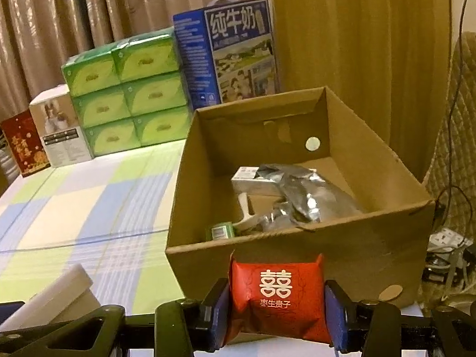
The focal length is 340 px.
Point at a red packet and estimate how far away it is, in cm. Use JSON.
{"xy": [278, 301], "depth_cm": 12.9}
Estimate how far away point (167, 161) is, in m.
0.674
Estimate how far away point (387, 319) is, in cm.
8.4
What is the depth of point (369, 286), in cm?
29.3
